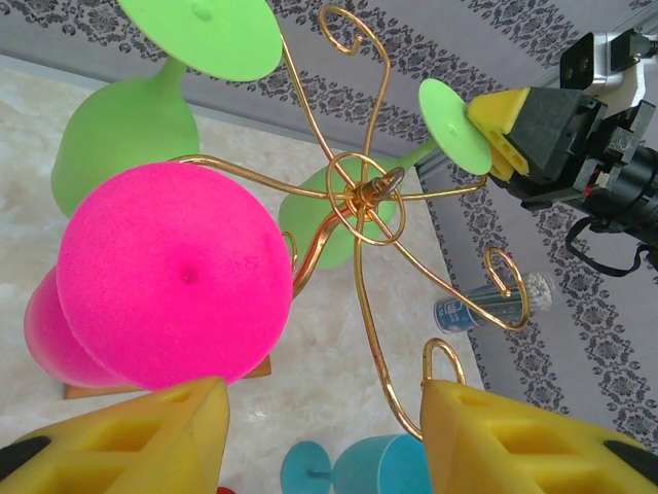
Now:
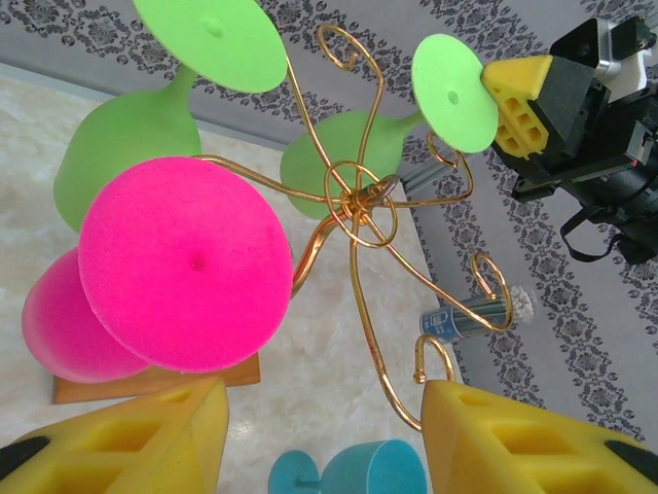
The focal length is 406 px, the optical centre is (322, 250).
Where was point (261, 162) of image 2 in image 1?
[270, 149]
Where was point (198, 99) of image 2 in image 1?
[204, 85]
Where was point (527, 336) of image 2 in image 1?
[545, 323]
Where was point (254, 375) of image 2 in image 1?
[265, 367]
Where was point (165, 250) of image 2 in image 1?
[148, 262]
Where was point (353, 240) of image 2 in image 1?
[357, 238]
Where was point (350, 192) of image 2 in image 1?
[354, 187]
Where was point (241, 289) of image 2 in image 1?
[232, 300]
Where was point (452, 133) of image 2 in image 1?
moved
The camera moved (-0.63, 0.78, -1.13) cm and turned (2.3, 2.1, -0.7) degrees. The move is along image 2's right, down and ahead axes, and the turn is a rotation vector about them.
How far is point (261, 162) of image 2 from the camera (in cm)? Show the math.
Match in image 1: (270, 149)
Lens distortion: small
Without the rotation = (270, 149) rotated by (-2.3, -2.1, 0.7) degrees = (256, 165)
Disparity in x = 256 - 261 = -5 px, too small to triangulate
Estimated depth: about 66.3 cm
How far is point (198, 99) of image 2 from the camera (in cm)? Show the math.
Match in image 1: (204, 85)
Lens distortion: small
Without the rotation = (204, 85) rotated by (-2.3, -2.1, 0.7) degrees = (192, 100)
Disparity in x = 192 - 198 = -6 px, too small to triangulate
Estimated depth: about 60.0 cm
